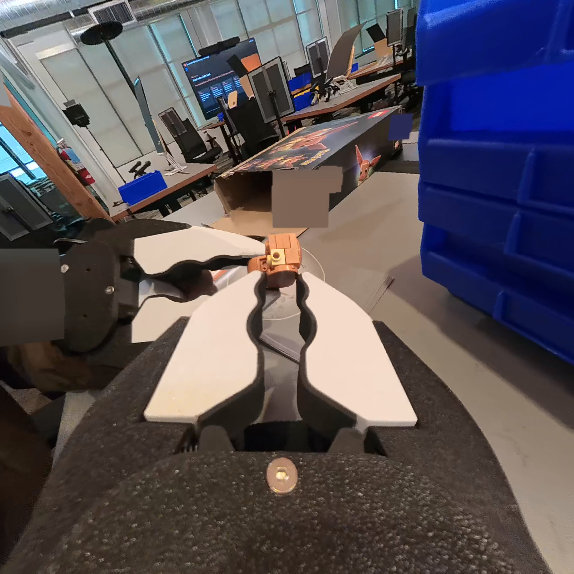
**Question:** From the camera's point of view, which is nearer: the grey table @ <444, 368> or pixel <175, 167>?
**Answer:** the grey table @ <444, 368>

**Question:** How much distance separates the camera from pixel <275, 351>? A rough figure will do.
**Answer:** 241 millimeters

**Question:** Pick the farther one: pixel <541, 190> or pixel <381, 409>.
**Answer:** pixel <541, 190>

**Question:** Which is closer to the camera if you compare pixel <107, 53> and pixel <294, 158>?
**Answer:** pixel <294, 158>

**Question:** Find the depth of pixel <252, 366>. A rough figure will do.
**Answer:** 76 millimeters

